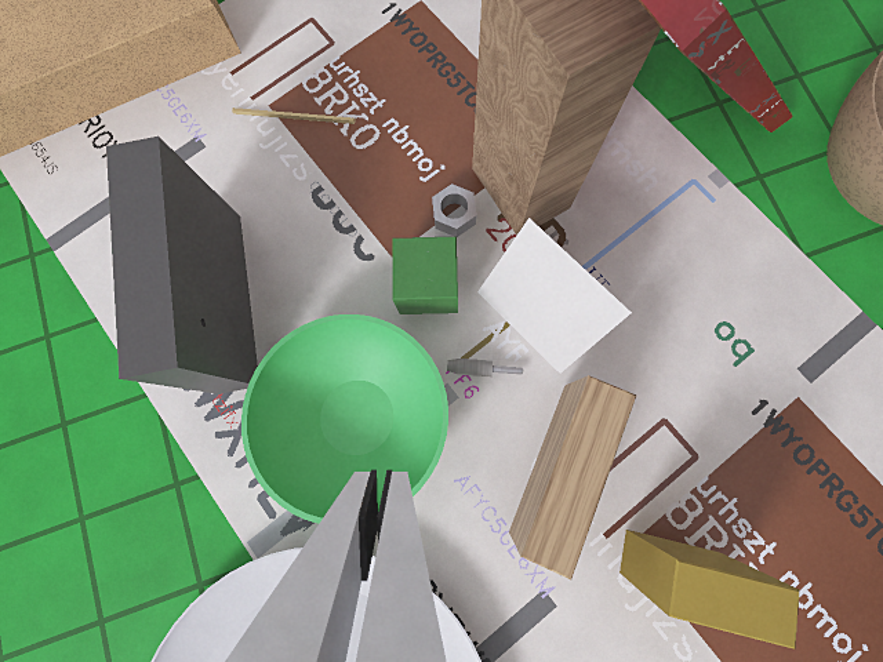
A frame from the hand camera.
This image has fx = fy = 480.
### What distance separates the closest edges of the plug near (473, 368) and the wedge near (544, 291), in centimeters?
about 1.5 cm

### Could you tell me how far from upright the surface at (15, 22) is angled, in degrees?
about 90 degrees

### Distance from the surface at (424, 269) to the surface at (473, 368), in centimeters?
about 6.4 cm

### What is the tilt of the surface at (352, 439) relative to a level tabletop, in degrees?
about 0 degrees

